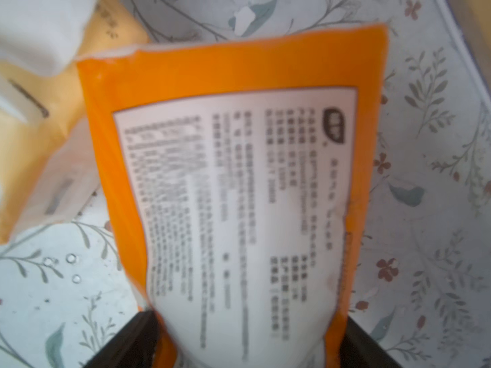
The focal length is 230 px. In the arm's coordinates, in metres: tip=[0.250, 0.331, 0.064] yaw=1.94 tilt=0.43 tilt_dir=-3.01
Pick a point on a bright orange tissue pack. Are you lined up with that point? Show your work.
Bright orange tissue pack: at (233, 130)
Going straight down, the gripper lands at: (233, 277)
Gap right in the image ≈ -0.007 m
Gap up in the image ≈ 0.069 m
Image right, in the arm's axes = (cos(yaw), sin(yaw)) = (cos(1.94), sin(1.94)) = (-0.361, 0.933)
Image up, in the arm's axes = (-sin(yaw), cos(yaw)) = (-0.933, -0.361)
Move = gap right × image right + gap up × image up = -0.007 × (-0.361, 0.933) + 0.069 × (-0.933, -0.361) = (-0.062, -0.031) m
New position = tip + move = (0.250, 0.331) + (-0.062, -0.031) = (0.188, 0.300) m
Distance to move = √((-0.062)² + (-0.031)²) = 0.069 m
Lined up (within 0.02 m)? 0.069 ≥ 0.02, so no
